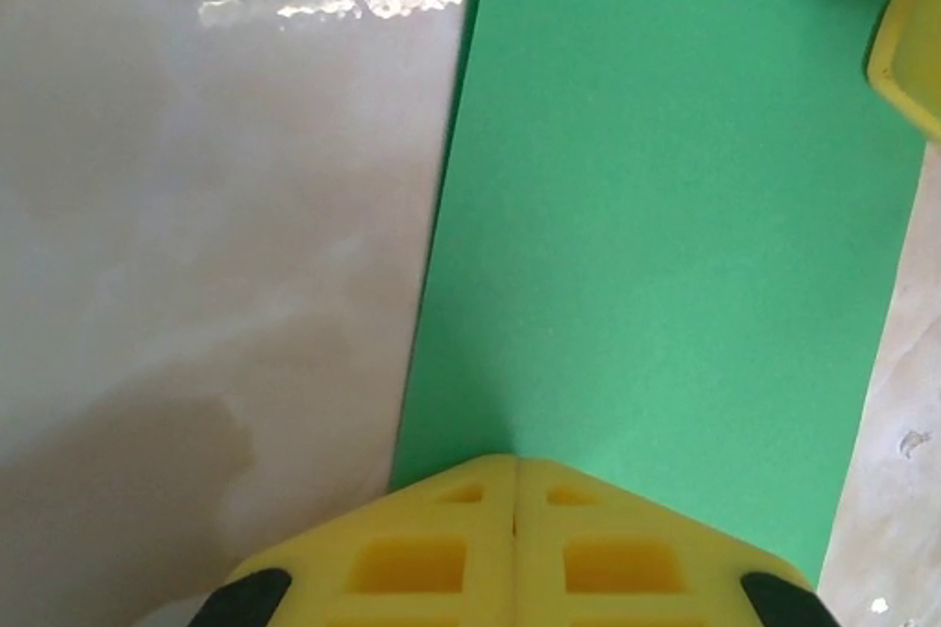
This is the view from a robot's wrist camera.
### Could you estimate how far the sheet near 670,187 is from the fingertips of the gripper? Report lengths in centimeters. Number only.
4.4

